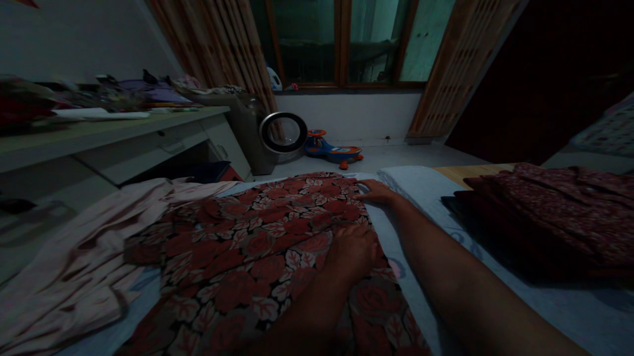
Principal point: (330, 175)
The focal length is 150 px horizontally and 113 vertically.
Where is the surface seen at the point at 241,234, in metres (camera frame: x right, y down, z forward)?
(-0.202, 0.179, 0.350)

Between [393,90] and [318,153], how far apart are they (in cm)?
133.4

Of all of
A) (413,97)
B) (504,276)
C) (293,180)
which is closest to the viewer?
(504,276)

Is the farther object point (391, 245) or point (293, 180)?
point (293, 180)

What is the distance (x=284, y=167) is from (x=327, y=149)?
58.1 cm

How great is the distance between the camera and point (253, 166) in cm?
139.1

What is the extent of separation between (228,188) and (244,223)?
0.229m

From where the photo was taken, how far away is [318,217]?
1.264ft

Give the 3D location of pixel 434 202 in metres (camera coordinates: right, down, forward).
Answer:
(0.285, 0.096, 0.420)

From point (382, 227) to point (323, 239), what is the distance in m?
0.145

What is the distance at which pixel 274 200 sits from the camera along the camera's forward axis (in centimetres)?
46.1

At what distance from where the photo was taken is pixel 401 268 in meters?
0.282

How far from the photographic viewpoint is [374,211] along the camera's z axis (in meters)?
0.419

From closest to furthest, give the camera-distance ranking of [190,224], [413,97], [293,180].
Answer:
[190,224] < [293,180] < [413,97]

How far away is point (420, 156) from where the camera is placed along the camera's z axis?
6.363 feet

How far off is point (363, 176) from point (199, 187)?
1.863 feet

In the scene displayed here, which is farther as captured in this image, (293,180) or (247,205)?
(293,180)

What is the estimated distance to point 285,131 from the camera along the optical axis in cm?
166.9

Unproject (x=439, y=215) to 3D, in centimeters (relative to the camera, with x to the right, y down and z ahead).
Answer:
(26.6, 12.9, 37.4)

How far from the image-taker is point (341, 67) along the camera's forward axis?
5.336 ft

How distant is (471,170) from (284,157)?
5.821ft

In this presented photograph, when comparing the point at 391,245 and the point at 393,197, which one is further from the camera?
the point at 393,197

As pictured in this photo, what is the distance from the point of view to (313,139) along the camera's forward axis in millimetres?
1942
